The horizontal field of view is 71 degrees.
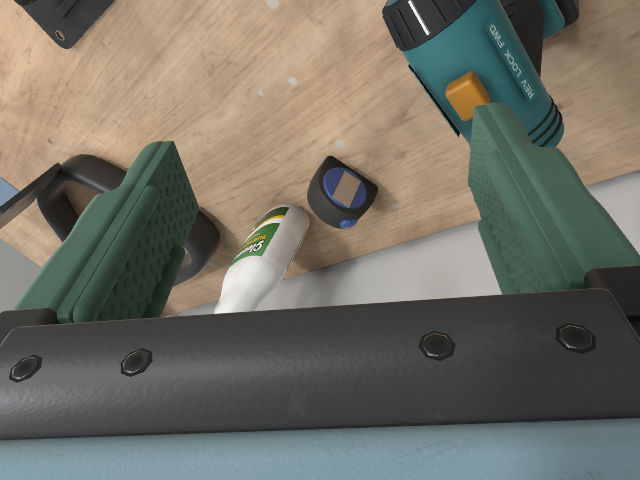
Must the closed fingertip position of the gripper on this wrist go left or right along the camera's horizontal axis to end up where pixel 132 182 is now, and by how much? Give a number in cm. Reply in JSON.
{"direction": "left", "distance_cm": 5.5}

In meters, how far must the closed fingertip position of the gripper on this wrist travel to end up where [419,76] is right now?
0.106

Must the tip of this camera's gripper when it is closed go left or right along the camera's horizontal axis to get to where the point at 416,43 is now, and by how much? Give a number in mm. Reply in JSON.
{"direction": "right", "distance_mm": 43}

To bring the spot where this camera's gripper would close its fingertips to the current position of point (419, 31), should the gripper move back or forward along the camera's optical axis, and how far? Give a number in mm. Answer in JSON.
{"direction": "forward", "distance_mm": 51}

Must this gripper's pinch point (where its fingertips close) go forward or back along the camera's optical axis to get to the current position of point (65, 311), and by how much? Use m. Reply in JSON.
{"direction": "back", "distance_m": 0.059}

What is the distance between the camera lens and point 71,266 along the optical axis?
0.101 metres

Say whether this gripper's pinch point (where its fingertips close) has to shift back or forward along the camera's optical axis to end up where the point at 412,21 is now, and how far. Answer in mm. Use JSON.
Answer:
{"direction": "forward", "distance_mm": 50}

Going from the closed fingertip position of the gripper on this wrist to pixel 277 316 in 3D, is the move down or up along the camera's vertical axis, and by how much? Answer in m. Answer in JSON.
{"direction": "down", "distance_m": 0.038}

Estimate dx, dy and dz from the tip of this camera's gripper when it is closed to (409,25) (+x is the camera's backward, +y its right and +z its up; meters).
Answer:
(-0.052, 0.039, 0.070)

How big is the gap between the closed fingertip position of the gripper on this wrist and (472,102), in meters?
0.097

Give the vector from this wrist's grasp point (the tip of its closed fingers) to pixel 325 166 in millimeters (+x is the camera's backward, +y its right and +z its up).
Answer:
(-351, 5, 55)

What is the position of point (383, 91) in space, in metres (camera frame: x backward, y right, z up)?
(-0.438, 0.062, 0.144)

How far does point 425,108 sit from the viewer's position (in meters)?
0.436

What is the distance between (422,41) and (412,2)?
17 mm

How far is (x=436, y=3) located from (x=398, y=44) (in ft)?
0.096

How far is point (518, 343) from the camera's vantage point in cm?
6.0

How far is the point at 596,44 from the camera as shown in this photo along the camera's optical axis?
0.348 m

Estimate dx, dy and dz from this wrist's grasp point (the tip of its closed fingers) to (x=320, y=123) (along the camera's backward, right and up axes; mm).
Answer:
(-340, -1, 100)

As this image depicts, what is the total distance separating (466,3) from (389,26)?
3.7cm

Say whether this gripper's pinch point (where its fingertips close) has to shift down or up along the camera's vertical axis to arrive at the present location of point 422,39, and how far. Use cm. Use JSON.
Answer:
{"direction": "up", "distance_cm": 6.4}
